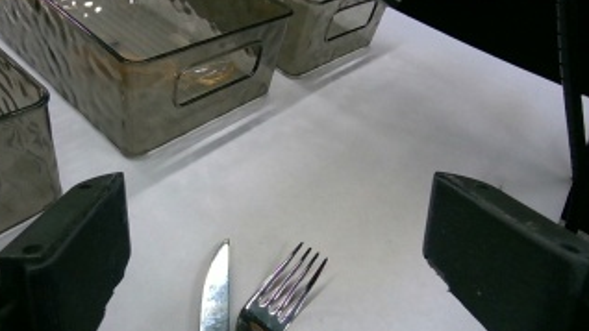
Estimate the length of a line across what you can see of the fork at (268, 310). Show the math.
Real size: about 2.3 cm
Opposite edges: (252, 298), (288, 324)
Size in pixels = sqrt((288 - 252)^2 + (324 - 298)^2) = 44 px
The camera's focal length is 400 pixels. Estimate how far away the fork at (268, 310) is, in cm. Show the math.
Distance = focal length * real size / size in pixels = 400 * 2.3 / 44 = 20.9 cm
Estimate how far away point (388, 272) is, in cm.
24.7
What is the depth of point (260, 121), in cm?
33.0
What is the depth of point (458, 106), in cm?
41.0
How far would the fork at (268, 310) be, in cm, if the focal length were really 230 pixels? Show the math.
Distance = focal length * real size / size in pixels = 230 * 2.3 / 44 = 12.0 cm
